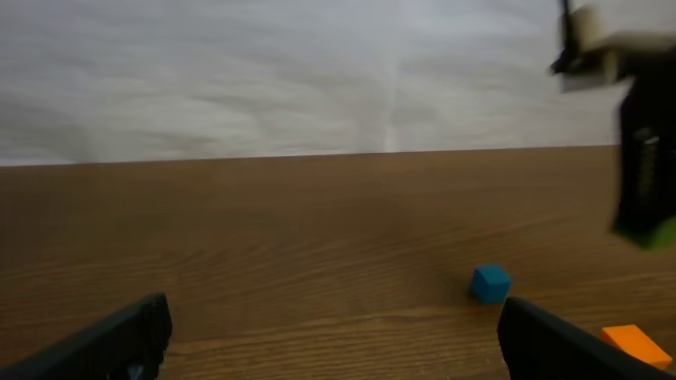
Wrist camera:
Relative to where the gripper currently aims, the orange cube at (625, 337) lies 19.4 centimeters right and 11.8 centimeters down.
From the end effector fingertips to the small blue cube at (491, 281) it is 29.3 centimeters.
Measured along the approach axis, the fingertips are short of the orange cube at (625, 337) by 10.4 centimeters.
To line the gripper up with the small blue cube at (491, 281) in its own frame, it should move 14.6 centimeters right and 15.6 centimeters down.
